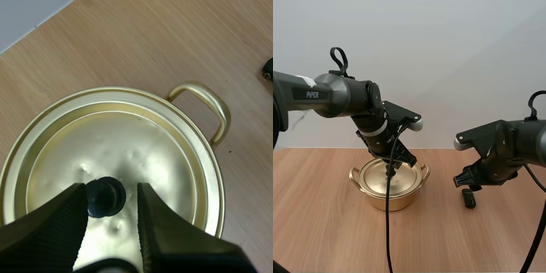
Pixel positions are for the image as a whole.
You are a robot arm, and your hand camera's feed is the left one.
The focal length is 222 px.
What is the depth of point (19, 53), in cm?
27.9
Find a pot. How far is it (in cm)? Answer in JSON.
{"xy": [208, 170], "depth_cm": 16.4}
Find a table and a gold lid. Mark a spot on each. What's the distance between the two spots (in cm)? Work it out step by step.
Table: at (148, 46), depth ≈ 26.6 cm
Gold lid: at (120, 142), depth ≈ 17.7 cm
Difference across the image ≈ 11.7 cm
Depth difference = 26.6 − 17.7 = 8.9 cm
Distance = √(difference across the image² + depth difference²) = √(11.7² + 8.9²) = 14.7 cm
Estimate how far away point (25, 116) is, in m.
0.263
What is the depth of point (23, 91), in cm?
26.9
